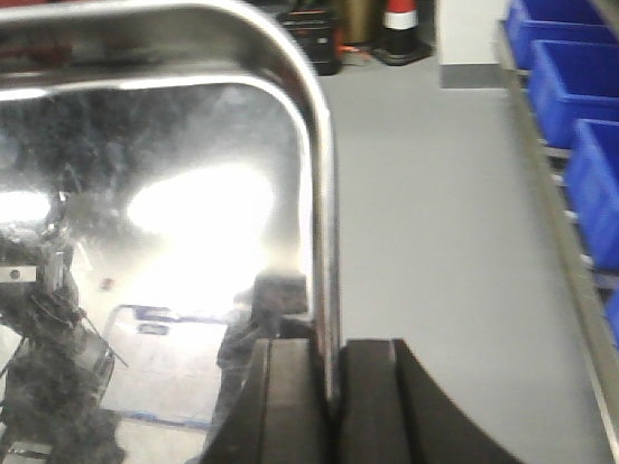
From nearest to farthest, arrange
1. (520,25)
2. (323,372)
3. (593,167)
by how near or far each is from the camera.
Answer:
1. (323,372)
2. (593,167)
3. (520,25)

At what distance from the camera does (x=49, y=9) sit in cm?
17.9

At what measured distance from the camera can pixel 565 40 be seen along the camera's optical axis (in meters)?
1.642

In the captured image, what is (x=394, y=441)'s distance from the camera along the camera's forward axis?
8.9cm

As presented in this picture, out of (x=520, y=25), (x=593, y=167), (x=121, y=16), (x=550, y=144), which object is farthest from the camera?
(x=520, y=25)

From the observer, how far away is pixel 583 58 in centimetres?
153.4

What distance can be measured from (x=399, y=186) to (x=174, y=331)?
5.656 ft

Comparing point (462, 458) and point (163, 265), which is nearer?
point (462, 458)

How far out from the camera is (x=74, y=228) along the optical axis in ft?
0.682

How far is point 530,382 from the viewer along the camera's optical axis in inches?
49.90

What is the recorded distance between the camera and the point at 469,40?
7.388ft

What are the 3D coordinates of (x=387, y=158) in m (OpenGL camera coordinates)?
(0.282, 0.266, -1.999)

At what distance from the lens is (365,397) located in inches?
3.91

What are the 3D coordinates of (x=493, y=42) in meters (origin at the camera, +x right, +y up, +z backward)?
(0.671, 0.693, -2.011)

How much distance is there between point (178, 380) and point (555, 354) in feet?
4.300

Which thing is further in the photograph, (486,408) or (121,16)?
(486,408)

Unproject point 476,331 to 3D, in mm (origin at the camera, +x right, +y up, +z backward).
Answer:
(418, -250, -1391)

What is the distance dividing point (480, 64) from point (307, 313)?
2.342m

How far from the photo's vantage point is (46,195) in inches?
8.21

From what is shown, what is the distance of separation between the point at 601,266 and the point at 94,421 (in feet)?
3.702

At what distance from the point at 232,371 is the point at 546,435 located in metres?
1.176

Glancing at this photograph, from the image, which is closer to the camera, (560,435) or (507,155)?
(560,435)

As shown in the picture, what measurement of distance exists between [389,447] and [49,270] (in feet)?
0.560
